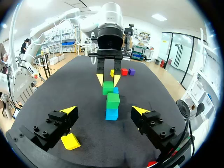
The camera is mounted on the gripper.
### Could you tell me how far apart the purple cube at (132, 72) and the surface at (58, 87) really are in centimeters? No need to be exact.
around 40 cm

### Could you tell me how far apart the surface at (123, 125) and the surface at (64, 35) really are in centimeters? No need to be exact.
around 512 cm

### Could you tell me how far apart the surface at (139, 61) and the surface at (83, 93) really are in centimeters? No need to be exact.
around 404 cm

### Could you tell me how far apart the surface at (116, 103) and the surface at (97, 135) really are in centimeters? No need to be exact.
around 10 cm

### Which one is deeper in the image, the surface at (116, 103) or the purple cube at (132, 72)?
the purple cube at (132, 72)

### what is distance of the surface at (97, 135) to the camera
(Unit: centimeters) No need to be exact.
around 14 cm

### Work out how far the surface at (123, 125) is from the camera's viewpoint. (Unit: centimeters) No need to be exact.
around 17 cm

